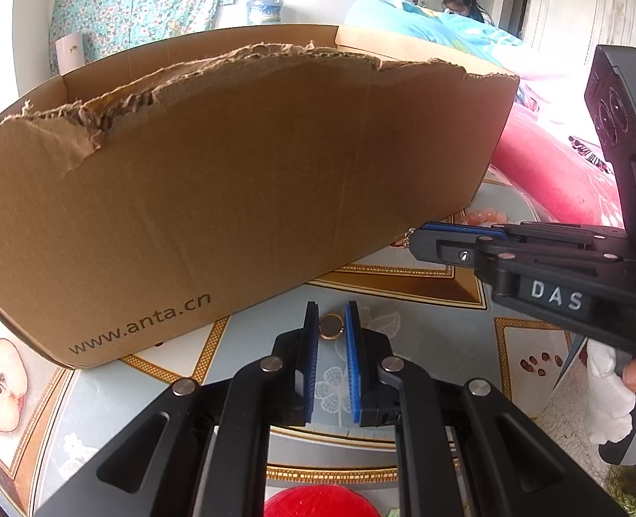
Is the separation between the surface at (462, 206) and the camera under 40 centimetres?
yep
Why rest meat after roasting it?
Resting helps the meat hold on to its juices when it is cut.
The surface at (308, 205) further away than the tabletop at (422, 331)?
nope
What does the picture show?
It shows two black grippers working over a patterned table beside a torn cardboard carton.
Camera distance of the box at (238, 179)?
It's about 8.1 centimetres away.
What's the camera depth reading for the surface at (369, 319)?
Close to 13.6 centimetres.
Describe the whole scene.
A black gripper with two jaws reaches over a table with a patterned, glossy covering, and a small gold-coloured ring-like object is near its tips. A torn cardboard carton stands behind it, and another black gripper marked "DAS" comes in from the right beside a white-gloved hand. Colourful bedding and a floral fabric can be seen in the background.
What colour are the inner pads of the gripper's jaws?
The inner pads are blue.
